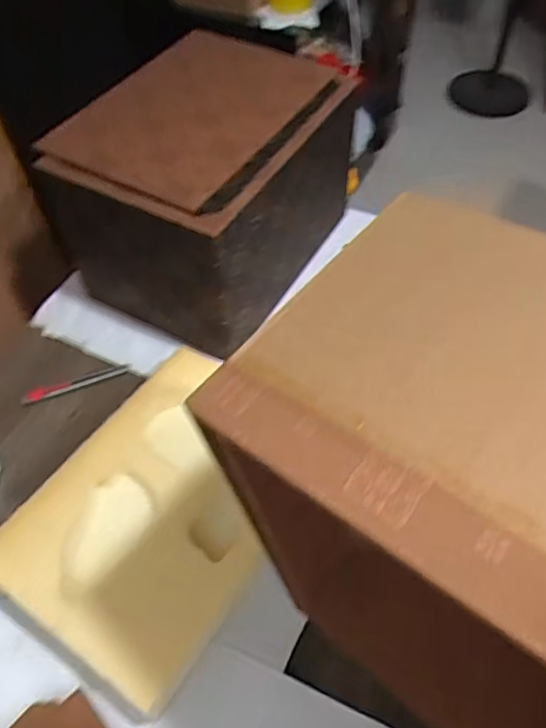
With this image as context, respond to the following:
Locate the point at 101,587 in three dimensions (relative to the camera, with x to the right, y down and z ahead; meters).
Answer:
(-0.170, 0.222, 0.569)

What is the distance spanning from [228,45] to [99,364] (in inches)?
19.06

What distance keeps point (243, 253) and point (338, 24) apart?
3.244ft

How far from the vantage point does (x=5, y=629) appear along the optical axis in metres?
0.589

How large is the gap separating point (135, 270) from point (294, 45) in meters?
1.014

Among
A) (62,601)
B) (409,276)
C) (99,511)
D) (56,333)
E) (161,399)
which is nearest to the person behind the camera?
(409,276)

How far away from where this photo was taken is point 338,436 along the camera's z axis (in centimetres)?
26.2

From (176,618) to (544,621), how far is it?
1.397 feet

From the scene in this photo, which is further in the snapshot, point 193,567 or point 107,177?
point 107,177

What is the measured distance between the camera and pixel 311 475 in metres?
0.251

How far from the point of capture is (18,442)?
29.04 inches

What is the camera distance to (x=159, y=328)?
825 mm

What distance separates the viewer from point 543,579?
0.676 ft

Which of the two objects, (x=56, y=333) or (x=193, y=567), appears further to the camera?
(x=56, y=333)

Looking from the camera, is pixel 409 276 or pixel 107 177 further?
pixel 107 177

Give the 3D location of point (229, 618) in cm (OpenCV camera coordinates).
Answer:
(-4.2, 24.6, 55.3)

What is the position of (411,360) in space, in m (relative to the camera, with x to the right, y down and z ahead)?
(0.067, -0.002, 0.275)

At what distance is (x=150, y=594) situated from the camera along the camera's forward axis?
0.561m

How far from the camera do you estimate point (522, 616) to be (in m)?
0.201

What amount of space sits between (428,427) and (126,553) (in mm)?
435

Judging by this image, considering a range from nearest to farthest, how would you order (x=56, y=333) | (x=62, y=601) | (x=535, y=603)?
(x=535, y=603) → (x=62, y=601) → (x=56, y=333)

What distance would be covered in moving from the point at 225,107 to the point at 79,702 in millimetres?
720

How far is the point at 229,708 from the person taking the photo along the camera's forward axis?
1.750 feet
